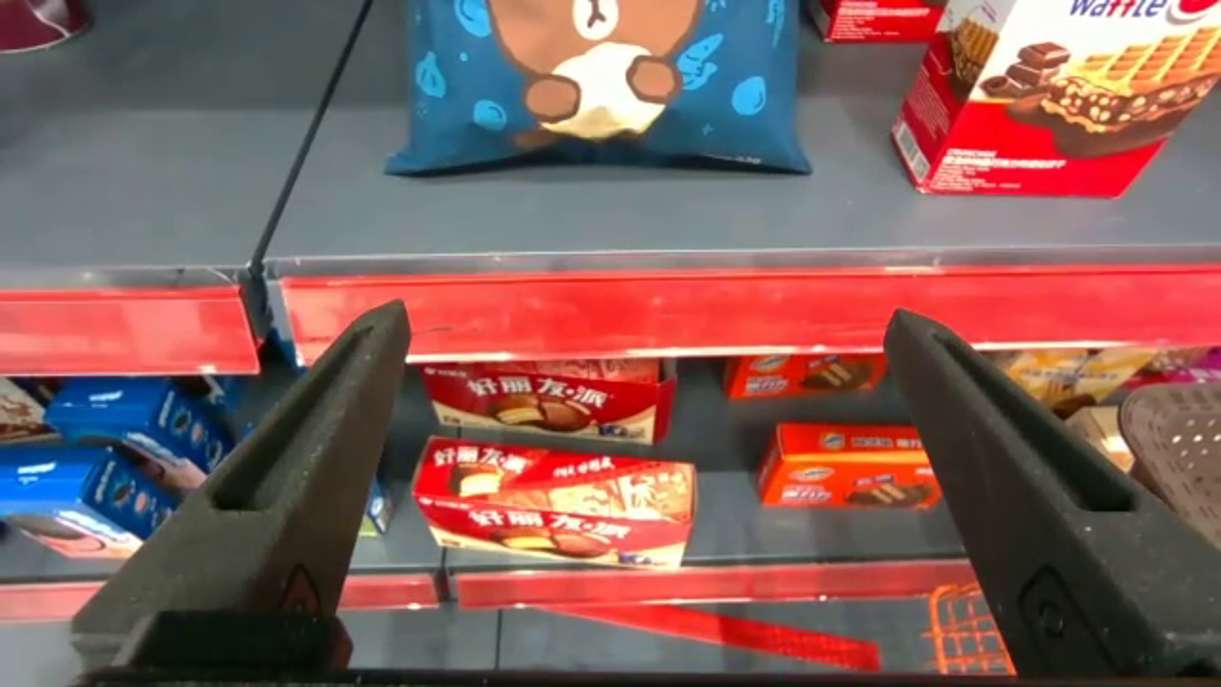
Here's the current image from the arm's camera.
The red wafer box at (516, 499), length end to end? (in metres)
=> 0.25
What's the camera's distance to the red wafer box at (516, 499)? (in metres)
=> 0.53
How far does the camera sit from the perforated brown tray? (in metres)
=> 0.30
